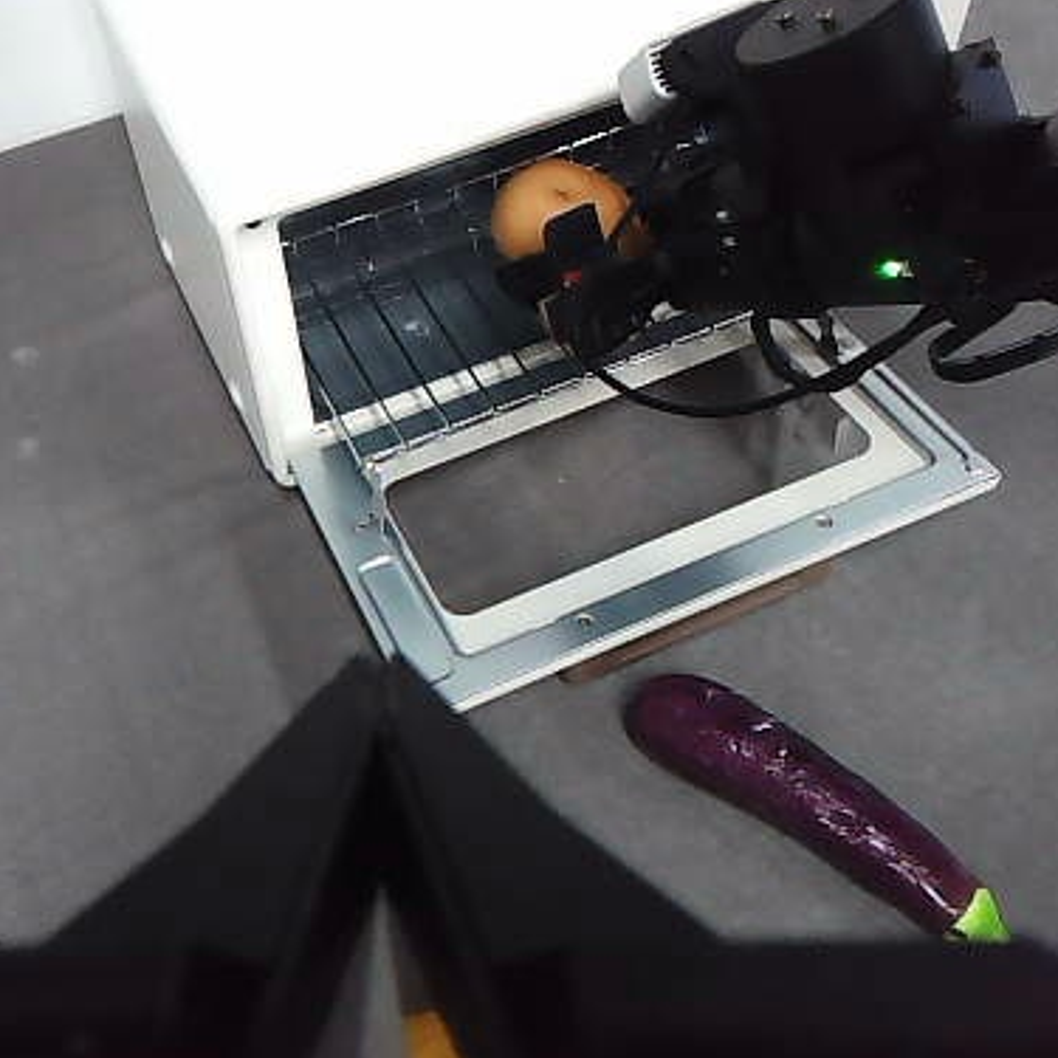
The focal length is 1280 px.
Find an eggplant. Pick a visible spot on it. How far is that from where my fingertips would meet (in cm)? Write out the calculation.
Where the fingertips would meet: at (386, 747), depth ≈ 12.3 cm
Eggplant: at (703, 732), depth ≈ 52.8 cm
Ahead = object depth - fingertip depth = 52.8 - 12.3 = 40.5 cm
Right of the fingertips ≈ 13.3 cm
Down from the fingertips ≈ 9.1 cm
Straight-line distance = √(ahead² + right² + down²) = √(40.5² + 13.3² + 9.1²) = 43.6 cm
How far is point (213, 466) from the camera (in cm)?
68.5
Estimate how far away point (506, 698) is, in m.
0.585
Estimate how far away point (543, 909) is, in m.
0.081
